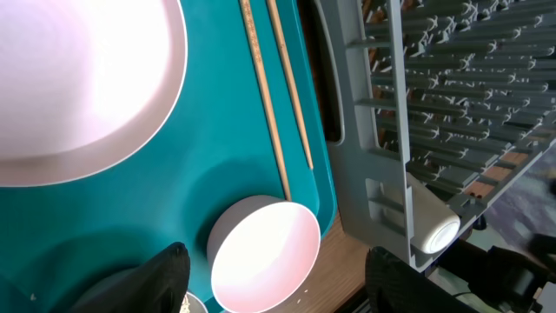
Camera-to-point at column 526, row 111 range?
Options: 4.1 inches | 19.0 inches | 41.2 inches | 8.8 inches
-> 19.0 inches
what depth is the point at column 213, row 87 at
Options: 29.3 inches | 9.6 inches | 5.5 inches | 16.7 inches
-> 9.6 inches
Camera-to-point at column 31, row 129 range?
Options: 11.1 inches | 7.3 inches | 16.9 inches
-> 7.3 inches
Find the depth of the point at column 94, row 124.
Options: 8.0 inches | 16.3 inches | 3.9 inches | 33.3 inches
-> 8.0 inches
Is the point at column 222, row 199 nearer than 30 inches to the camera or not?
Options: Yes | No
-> Yes
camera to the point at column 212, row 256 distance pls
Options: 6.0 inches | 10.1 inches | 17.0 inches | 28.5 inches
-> 10.1 inches
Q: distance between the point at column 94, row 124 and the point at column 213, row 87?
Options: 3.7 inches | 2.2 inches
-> 3.7 inches
